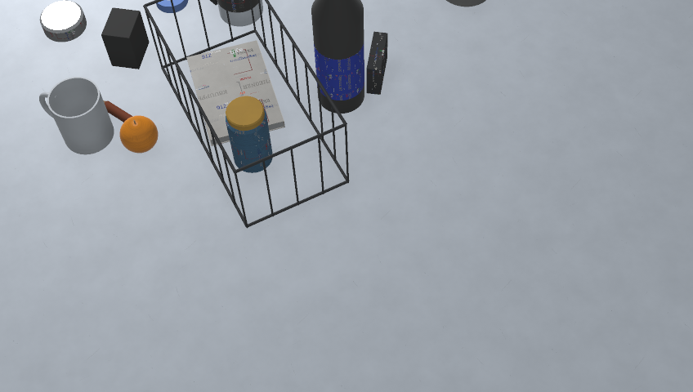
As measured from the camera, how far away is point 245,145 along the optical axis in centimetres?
166.1

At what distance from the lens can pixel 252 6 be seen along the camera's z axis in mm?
1852

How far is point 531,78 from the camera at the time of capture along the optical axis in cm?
183.9

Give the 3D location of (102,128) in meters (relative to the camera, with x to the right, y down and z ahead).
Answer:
(-0.436, -0.121, 1.739)

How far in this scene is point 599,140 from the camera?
1.76 metres

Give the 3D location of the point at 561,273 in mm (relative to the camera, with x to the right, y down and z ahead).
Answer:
(359, 129, 1620)

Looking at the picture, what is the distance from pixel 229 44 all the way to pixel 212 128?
1.232 ft

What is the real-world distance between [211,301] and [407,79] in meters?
0.57

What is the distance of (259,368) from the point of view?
5.062ft

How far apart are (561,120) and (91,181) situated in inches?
33.84

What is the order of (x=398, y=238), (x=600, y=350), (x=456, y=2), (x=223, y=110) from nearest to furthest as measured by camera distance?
(x=600, y=350) → (x=398, y=238) → (x=223, y=110) → (x=456, y=2)

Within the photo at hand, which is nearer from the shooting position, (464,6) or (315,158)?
(315,158)

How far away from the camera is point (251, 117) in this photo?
5.338 ft

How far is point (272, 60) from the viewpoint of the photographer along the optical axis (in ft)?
6.14

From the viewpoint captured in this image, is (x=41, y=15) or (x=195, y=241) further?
(x=41, y=15)

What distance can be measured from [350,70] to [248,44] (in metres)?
0.27

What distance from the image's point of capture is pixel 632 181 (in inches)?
67.40
